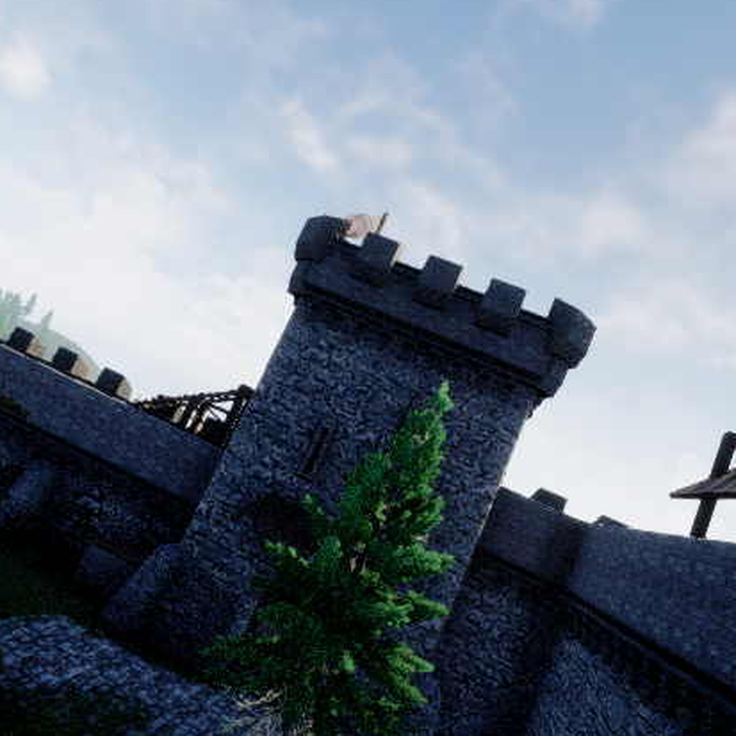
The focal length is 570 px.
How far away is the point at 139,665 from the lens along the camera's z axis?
57.8 ft

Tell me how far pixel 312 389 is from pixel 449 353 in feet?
17.7

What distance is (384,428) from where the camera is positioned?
21.3 metres

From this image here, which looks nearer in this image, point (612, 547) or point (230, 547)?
point (612, 547)

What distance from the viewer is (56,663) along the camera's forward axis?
15.6 metres

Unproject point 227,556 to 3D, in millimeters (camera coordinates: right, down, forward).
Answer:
(-5176, 6931, 20713)

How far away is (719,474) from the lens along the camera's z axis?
51.3 ft

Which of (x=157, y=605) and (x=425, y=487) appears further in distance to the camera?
(x=157, y=605)

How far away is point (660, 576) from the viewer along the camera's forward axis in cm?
1429

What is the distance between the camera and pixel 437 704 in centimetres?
1928

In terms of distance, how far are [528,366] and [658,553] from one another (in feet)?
25.9

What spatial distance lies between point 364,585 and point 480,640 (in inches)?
499

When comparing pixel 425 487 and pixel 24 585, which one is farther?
pixel 24 585

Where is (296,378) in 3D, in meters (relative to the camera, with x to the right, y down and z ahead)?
(-2.78, 0.43, 22.00)

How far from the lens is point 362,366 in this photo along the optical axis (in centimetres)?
2191

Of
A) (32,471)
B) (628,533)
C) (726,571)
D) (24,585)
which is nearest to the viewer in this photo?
(726,571)

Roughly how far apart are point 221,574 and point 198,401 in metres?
9.81

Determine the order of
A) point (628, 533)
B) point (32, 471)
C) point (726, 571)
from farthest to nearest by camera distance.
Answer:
1. point (32, 471)
2. point (628, 533)
3. point (726, 571)

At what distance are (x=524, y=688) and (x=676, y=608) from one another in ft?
35.6

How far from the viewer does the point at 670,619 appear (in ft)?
42.5

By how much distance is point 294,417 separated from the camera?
21.7 meters

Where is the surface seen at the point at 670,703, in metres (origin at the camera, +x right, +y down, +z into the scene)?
(6.46, 7.16, 12.28)

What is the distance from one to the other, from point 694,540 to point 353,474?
8.07 m
